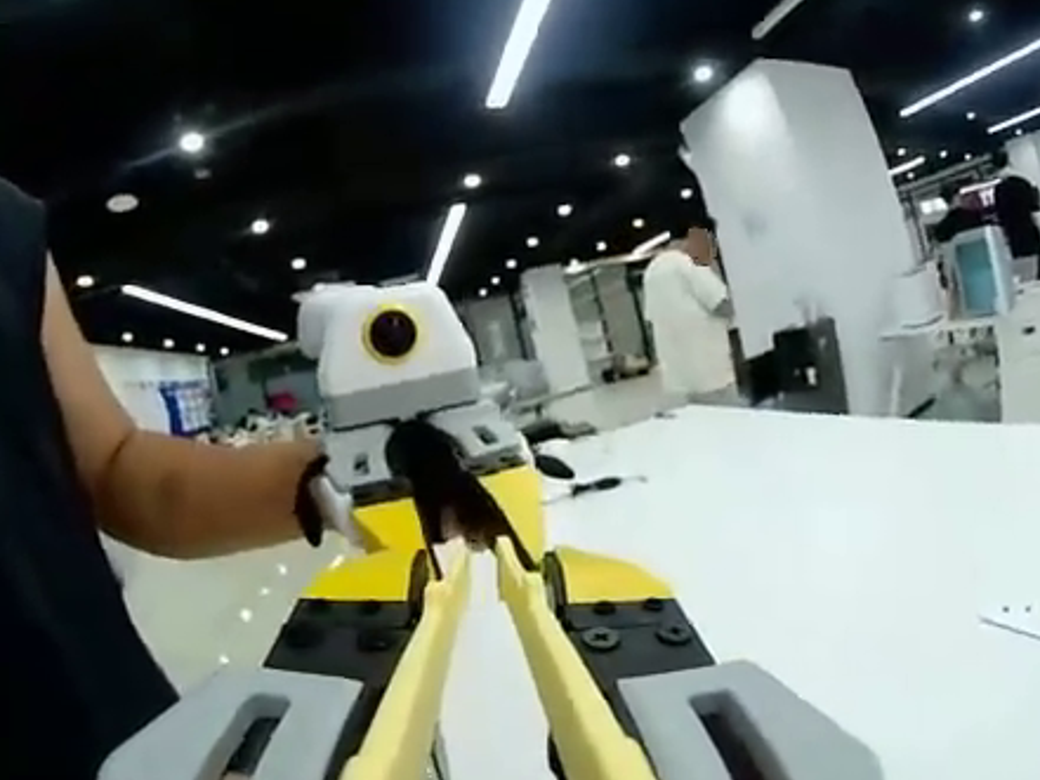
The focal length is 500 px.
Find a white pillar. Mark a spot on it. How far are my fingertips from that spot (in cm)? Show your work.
Where the fingertips would meet: at (531, 536), depth ≈ 12.8 cm
White pillar: at (543, 288), depth ≈ 620.9 cm
Forward = object depth − fingertip depth = 620.9 − 12.8 = 608.1 cm
Right of the fingertips ≈ 66.1 cm
Down from the fingertips ≈ -61.0 cm
Straight-line distance = √(forward² + right² + down²) = √(608.1² + 66.1² + (-61.0)²) = 614.7 cm
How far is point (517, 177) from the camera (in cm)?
417.0
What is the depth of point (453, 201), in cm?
436.6
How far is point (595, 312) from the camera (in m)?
6.125
